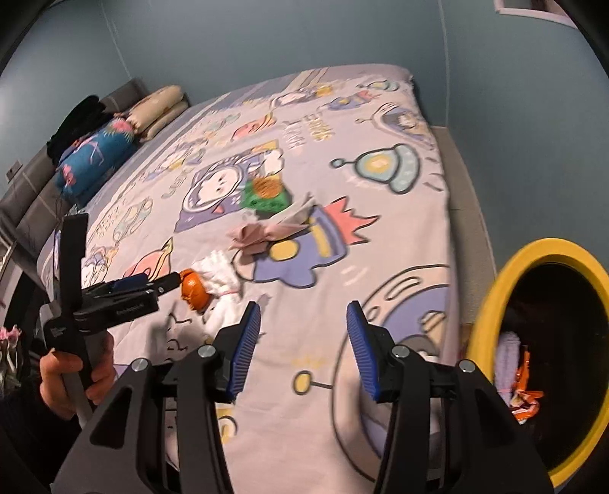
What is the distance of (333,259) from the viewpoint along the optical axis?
11.51 inches

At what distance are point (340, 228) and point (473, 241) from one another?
2.455ft

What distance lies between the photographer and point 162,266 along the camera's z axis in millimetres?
379

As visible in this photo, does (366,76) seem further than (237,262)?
Yes

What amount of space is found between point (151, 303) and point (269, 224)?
0.20 meters

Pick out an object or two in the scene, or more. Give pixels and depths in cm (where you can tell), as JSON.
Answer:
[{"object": "blue patterned bolster", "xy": [95, 156]}, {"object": "yellow-rimmed bin", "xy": [490, 304], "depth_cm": 14.1}, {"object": "peel", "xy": [194, 291], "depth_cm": 28.3}]

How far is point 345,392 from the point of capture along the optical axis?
188mm

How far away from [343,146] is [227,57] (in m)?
1.60

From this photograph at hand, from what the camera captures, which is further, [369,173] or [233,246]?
[369,173]

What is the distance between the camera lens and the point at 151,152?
1.01 metres

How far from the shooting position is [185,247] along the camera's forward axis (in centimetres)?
39.3

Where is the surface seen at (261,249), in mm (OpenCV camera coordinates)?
(-61, 3, 333)

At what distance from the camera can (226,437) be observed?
0.18 metres

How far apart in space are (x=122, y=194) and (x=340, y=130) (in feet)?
2.88

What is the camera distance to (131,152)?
1.22 metres

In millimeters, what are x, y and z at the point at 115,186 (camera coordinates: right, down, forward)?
(-974, -312, 886)

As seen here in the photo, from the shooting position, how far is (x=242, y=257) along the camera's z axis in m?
0.34

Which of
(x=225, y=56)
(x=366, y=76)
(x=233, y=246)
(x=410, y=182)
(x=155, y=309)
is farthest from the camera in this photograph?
(x=225, y=56)
